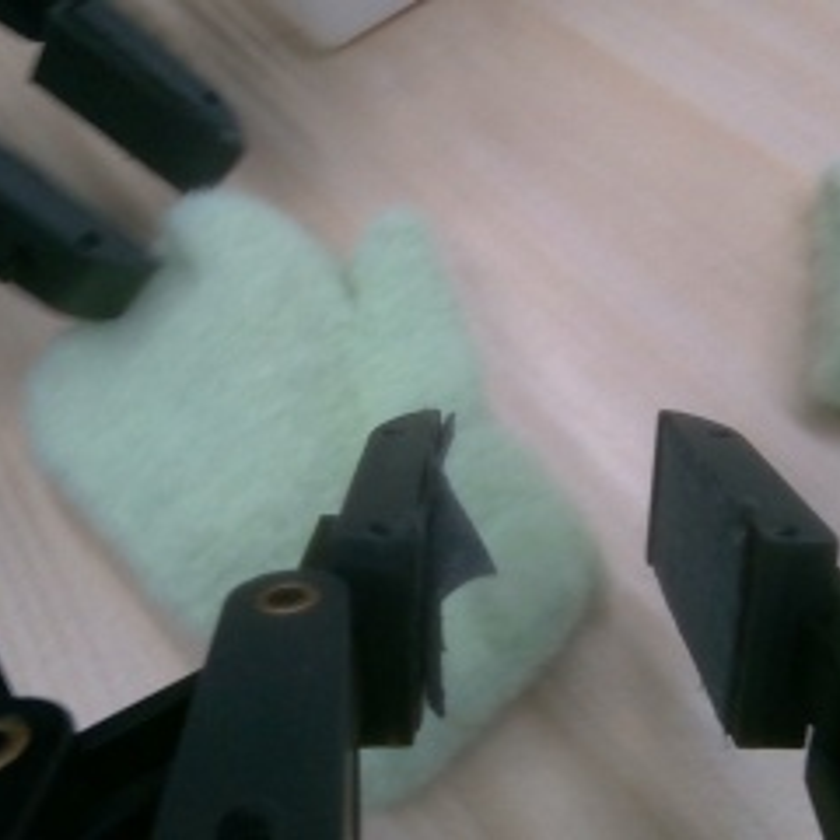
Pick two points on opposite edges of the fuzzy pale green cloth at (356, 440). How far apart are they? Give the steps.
Real size ~ 7.1 cm
Edges: (179, 618), (463, 334)
Size in the image = sqrt((463 - 179)**2 + (618 - 334)**2) = 402 px
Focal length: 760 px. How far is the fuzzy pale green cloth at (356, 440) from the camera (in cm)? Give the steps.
Depth = focal length * real size / size in the image = 760 * 7.1 / 402 = 13.4 cm
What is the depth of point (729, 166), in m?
0.172
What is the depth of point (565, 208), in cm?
17.3
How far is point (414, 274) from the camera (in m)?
0.153
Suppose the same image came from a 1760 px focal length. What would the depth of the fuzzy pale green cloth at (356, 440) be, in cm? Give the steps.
Depth = focal length * real size / size in the image = 1760 * 7.1 / 402 = 31.1 cm
